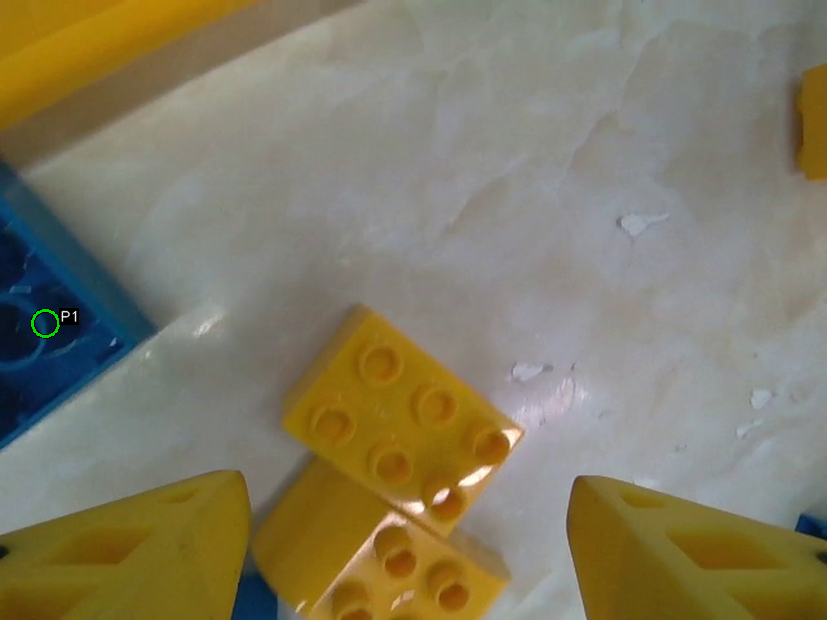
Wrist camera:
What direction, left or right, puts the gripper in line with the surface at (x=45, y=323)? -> left
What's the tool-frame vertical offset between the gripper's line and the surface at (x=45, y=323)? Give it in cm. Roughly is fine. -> 3 up
